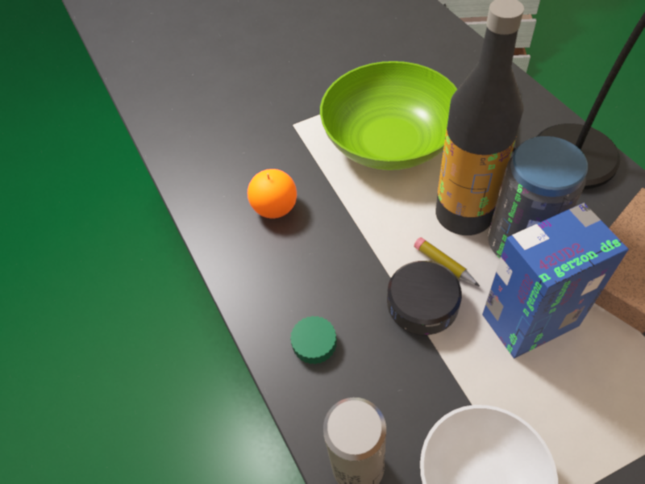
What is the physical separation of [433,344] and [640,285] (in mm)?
240

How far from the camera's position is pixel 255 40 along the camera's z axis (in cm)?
101.1

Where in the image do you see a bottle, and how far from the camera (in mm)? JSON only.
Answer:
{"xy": [481, 128], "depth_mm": 594}

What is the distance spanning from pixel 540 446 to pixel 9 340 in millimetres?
1626

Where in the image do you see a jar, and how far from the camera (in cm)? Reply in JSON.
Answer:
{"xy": [537, 186], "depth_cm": 59.4}

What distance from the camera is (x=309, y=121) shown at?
0.887 meters

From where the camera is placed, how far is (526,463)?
0.571 metres

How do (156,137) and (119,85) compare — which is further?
(119,85)

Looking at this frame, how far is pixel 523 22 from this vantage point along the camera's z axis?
6.565 feet

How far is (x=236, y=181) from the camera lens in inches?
32.64

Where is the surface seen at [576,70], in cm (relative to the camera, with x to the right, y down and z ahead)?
(96.3, -64.9, 219.5)

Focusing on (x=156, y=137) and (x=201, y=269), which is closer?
(x=201, y=269)

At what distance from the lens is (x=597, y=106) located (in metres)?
0.720

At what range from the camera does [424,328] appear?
65.4 centimetres

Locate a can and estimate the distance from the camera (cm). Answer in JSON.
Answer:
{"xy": [355, 441], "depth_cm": 47.8}

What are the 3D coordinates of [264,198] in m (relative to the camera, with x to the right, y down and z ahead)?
(-0.075, -0.056, 0.741)

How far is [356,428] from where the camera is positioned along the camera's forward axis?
0.484 meters

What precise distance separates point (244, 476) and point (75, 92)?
1.692 meters

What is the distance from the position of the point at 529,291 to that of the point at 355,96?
0.440 m

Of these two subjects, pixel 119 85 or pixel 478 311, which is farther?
pixel 119 85
